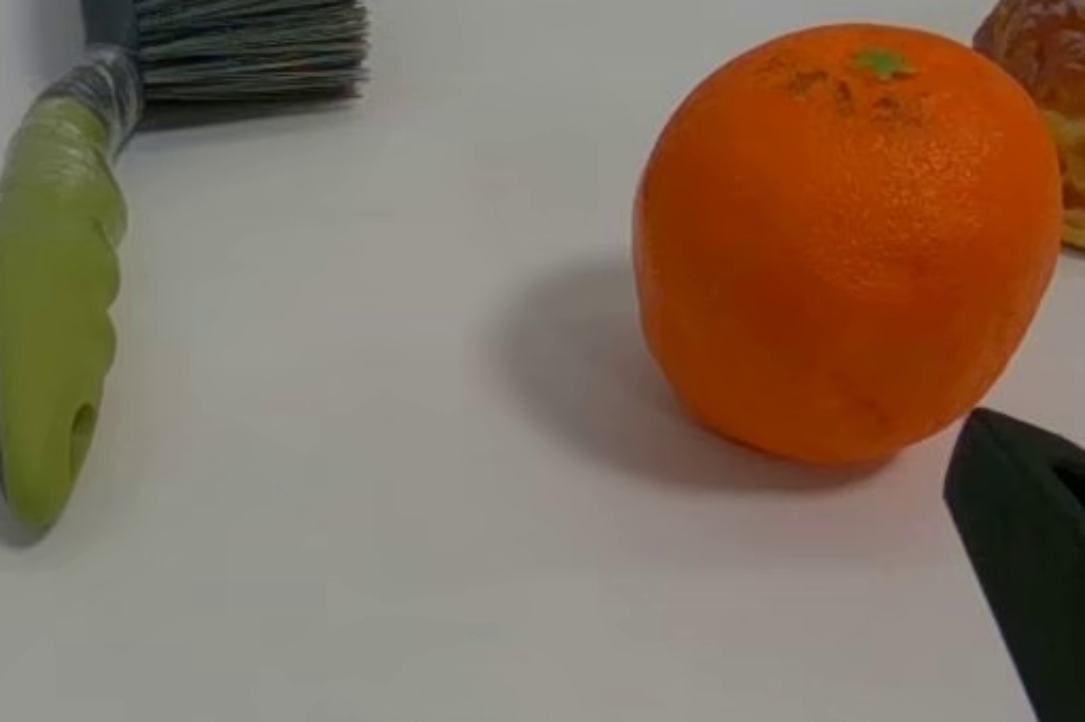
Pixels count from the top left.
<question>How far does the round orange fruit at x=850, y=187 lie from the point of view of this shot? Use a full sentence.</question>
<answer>The round orange fruit at x=850, y=187 lies at roughly 21.6 cm from the camera.</answer>
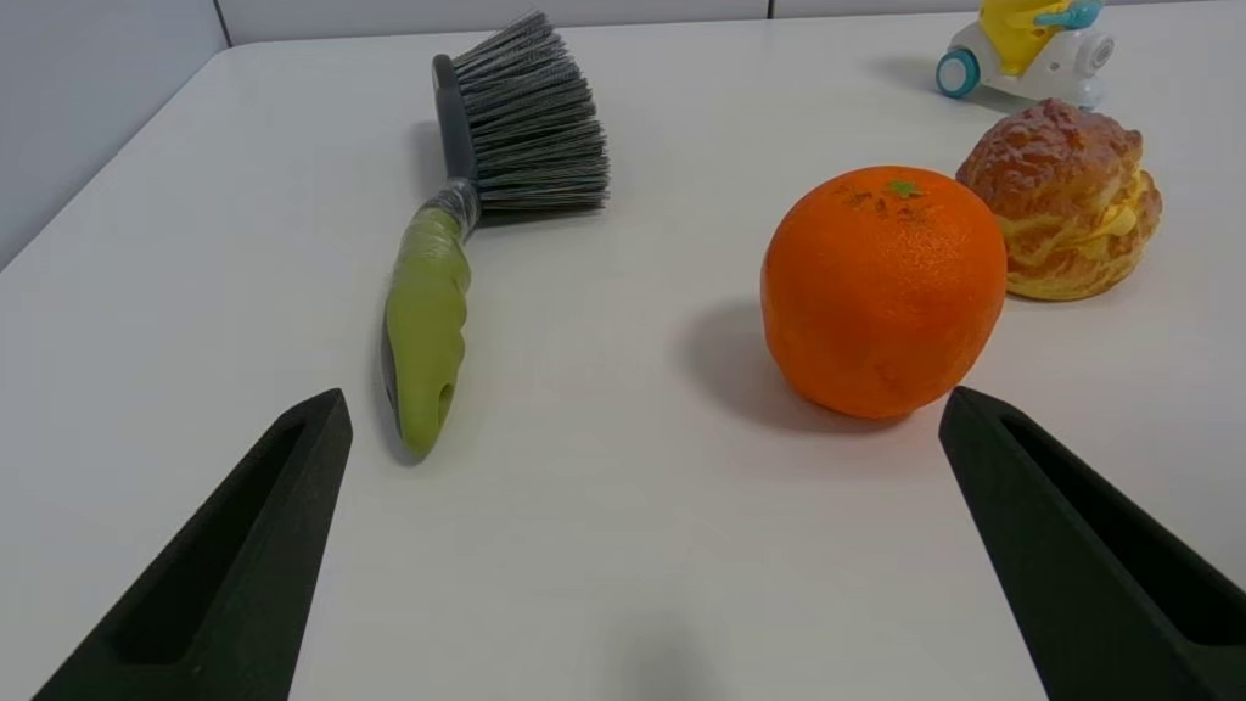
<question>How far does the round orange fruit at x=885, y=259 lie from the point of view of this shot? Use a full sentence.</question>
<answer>The round orange fruit at x=885, y=259 lies at roughly 21.6 cm from the camera.</answer>
